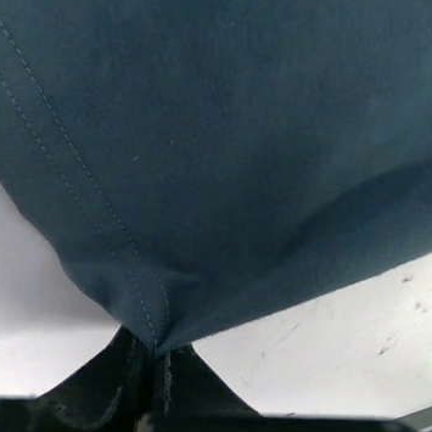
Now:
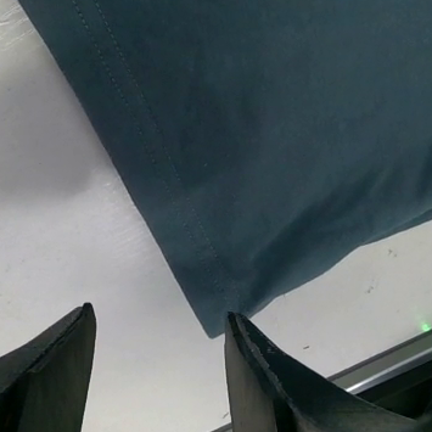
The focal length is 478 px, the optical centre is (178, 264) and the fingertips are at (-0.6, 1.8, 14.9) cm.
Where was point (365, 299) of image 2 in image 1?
[376, 362]
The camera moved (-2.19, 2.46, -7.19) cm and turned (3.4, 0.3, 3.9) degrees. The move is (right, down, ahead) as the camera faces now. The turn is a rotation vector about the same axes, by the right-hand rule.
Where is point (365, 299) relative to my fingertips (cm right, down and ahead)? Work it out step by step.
Match in image 1: (376, 362)
Lens distortion: small
Corrected for the turn = (376, 362) rotated by (-3.4, -0.3, -3.9) degrees = (383, 378)
Parallax in y = 378 - 299 = 79 px
Pixels from centre = 378 - 264 = 114 px
Depth = (focal length * move down - pixels from centre * move ahead) / parallax = (478 * 2.46 - 114 * (-7.19)) / 79 = (1175.88 - (-819.66)) / 79 = 1995.54 / 79 = 25.3 cm
Right of the camera = (x - centre x) * depth / focal length = (365 - 178) * 25.3 / 478 = 9.9 cm
Down from the camera = (y - centre y) * depth / focal length = (299 - 264) * 25.3 / 478 = 1.9 cm
From the fingertips = (right, down, depth) - fingertips = (9.9, 1.9, 25.3) - (-0.6, 1.8, 14.9) = (10.5, 0.1, 10.4) cm
Would closing now pinch that exact spot? no
